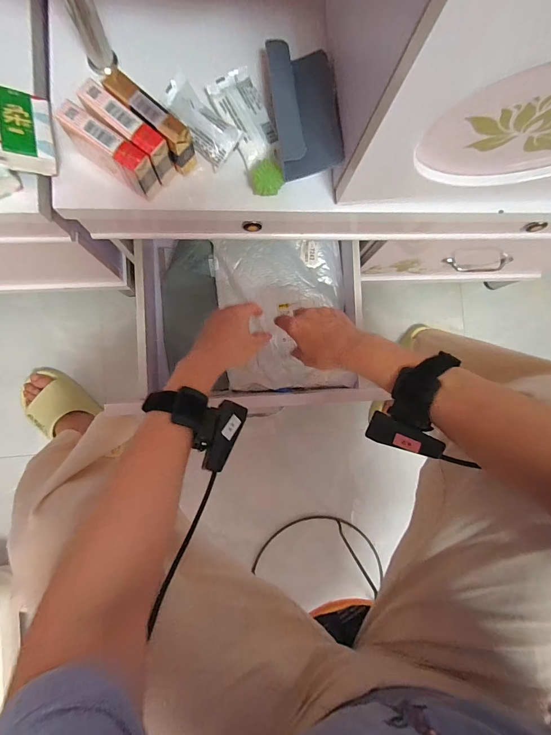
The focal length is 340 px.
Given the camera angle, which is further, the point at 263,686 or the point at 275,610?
the point at 275,610

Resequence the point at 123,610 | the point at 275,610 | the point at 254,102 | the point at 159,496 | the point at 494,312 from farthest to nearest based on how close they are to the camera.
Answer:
the point at 494,312 → the point at 275,610 → the point at 254,102 → the point at 159,496 → the point at 123,610

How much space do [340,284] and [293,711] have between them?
0.562 metres

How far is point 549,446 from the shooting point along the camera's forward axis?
0.786ft

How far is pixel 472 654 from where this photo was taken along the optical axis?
1.089 ft

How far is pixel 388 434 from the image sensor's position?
1.087ft

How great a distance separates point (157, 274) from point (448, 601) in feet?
1.972

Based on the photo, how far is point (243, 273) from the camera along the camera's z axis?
1.821ft

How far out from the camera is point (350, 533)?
747 mm

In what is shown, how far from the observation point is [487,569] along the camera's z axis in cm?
32.8

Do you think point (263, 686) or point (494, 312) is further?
point (494, 312)

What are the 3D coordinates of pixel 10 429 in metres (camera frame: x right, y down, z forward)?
(-0.588, 0.137, 0.747)

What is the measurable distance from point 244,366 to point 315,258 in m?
0.222

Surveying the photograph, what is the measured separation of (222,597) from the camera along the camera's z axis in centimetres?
35.7

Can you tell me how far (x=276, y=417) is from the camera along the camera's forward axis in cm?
73.6

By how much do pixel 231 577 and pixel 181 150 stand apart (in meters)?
0.450

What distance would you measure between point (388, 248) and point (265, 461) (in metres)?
0.534

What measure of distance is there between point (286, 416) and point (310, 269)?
32.1cm

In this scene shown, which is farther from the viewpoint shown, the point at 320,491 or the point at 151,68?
the point at 320,491

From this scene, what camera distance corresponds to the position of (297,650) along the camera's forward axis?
374 millimetres

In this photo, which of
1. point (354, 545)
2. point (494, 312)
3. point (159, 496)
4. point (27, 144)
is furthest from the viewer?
point (494, 312)

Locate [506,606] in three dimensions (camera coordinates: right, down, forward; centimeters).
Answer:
(21.8, 22.6, 31.9)

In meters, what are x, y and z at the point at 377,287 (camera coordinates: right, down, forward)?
(0.236, -0.185, 0.777)
